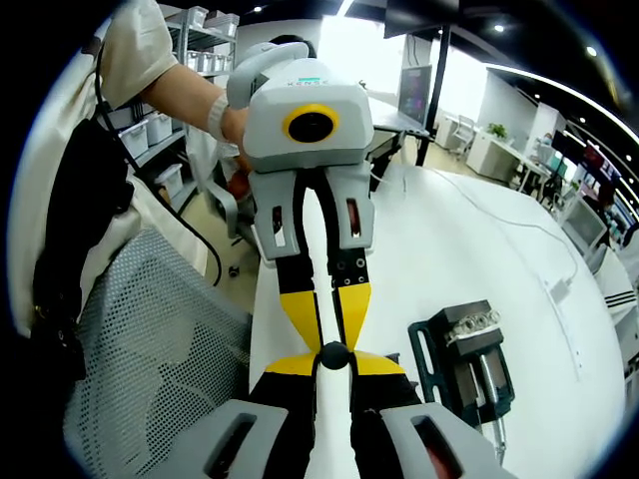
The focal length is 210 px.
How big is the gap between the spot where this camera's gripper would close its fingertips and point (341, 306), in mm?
29

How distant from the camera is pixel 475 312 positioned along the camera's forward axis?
0.20 m

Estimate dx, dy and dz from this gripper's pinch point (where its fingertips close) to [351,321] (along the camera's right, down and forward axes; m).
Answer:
(0.009, -0.020, 0.000)

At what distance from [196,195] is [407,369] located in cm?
217.5

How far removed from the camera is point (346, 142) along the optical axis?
0.344 feet

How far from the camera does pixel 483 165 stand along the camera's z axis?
2.80m

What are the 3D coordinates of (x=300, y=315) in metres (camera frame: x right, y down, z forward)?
(-0.018, 0.037, 0.121)

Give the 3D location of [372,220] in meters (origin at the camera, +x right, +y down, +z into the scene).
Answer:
(0.027, -0.022, 0.133)

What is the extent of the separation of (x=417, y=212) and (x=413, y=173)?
0.718 feet

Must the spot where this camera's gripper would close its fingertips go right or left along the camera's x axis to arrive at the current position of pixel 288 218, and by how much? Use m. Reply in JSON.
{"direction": "left", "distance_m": 0.030}

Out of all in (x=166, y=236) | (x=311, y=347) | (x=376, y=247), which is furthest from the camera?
(x=376, y=247)

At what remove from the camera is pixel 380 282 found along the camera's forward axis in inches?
11.05

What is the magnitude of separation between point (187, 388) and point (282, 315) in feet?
0.46

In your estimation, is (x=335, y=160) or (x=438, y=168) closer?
(x=335, y=160)

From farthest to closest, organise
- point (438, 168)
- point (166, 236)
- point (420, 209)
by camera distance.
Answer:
point (438, 168)
point (420, 209)
point (166, 236)

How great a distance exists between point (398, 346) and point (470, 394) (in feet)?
0.35

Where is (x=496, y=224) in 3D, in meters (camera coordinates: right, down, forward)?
(0.438, -0.078, 0.430)

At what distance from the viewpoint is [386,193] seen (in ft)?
1.48

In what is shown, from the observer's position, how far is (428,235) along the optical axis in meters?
0.36

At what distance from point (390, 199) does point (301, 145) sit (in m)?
0.37

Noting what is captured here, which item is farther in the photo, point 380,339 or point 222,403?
point 380,339

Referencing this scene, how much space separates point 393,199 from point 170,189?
176.8cm

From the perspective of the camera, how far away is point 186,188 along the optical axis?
156.1cm

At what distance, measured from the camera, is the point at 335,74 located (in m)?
0.08

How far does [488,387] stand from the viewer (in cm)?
14.4

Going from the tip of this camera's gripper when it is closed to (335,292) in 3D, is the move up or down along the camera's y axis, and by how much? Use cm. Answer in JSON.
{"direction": "up", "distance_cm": 3.8}

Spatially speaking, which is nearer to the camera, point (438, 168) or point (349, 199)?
point (349, 199)
